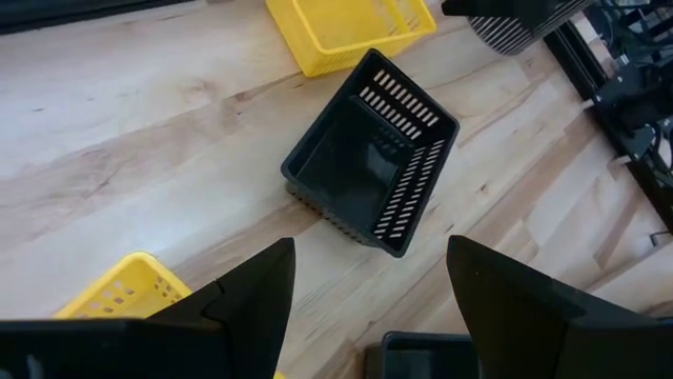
Tell me the horizontal and vertical moves to align the end effector with the yellow basket at (332, 30). Answer in cm. 1.9 to the left, 9.5 up
Q: how far are the fingertips from the black basket at (363, 164) (cm)? Just the number. 22.7
In the approach direction, what's the distance between the fingertips and the yellow basket at (332, 30) (cm)? Just the number. 30.5
